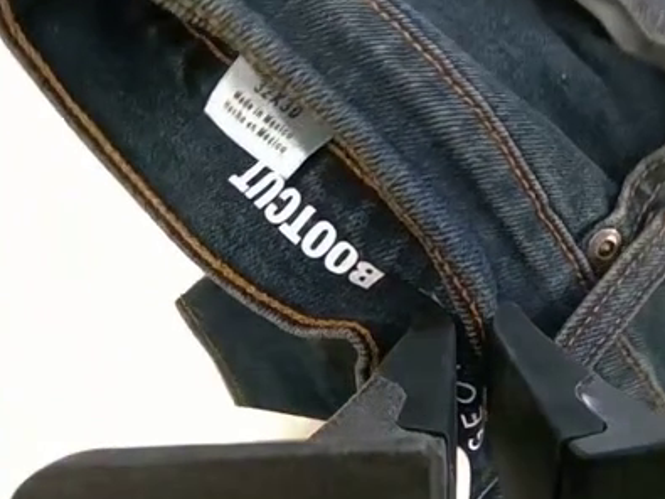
From where the picture was taken, the spot at pixel (29, 418) is about 185 millimetres away.
Of the spot at pixel (610, 329) and the spot at pixel (78, 373), the one sitting further away is the spot at pixel (78, 373).
The distance between the camera and the spot at pixel (34, 415) comes out to 186 millimetres.
The 3D distance between the spot at pixel (537, 255) and the spot at pixel (317, 184) comes to 45 millimetres.
The distance from the camera to the spot at pixel (374, 95) is 97 millimetres.
The distance from the spot at pixel (29, 418) to the spot at pixel (610, 329) is 173 millimetres.
Seen from the camera, the spot at pixel (537, 255) lies at a depth of 102 millimetres.
Along the camera's viewing axis, the spot at pixel (317, 184) is 105 millimetres out.
